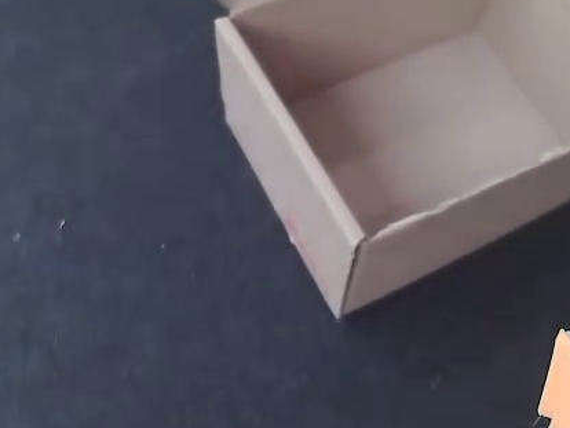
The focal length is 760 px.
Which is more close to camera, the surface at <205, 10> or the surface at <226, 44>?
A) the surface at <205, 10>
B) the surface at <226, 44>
B
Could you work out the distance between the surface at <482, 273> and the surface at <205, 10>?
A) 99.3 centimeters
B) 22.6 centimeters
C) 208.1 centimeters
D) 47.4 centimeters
B
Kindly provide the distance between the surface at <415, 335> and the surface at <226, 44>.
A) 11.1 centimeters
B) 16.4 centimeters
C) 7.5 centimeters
B
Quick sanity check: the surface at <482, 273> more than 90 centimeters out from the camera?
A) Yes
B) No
B
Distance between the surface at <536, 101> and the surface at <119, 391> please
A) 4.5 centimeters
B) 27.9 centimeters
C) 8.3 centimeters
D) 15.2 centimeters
B
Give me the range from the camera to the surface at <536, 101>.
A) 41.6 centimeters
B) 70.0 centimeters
A
